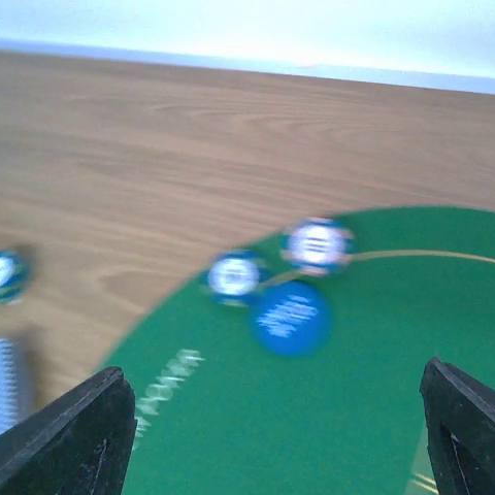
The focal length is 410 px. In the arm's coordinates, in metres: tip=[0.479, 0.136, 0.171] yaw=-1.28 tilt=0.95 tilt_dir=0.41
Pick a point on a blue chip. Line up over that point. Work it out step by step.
Blue chip: pixel (290, 320)
Spot straight below the gripper: (326, 429)
Gap right in the picture: about -0.018 m
Gap up in the picture: about 0.065 m
Picture right, in the arm's axes = (cos(yaw), sin(yaw)) = (cos(-1.28), sin(-1.28)) = (0.287, -0.958)
Picture up, in the arm's axes = (-sin(yaw), cos(yaw)) = (0.958, 0.287)
Move = gap right * picture right + gap up * picture up = -0.018 * (0.287, -0.958) + 0.065 * (0.958, 0.287) = (0.057, 0.036) m
Goal = tip + move = (0.479, 0.136) + (0.057, 0.036) = (0.536, 0.172) m
Distance to move = sqrt(0.057^2 + 0.036^2) = 0.067 m
Lined up already (within 0.02 m)? 0.067 >= 0.02, so no
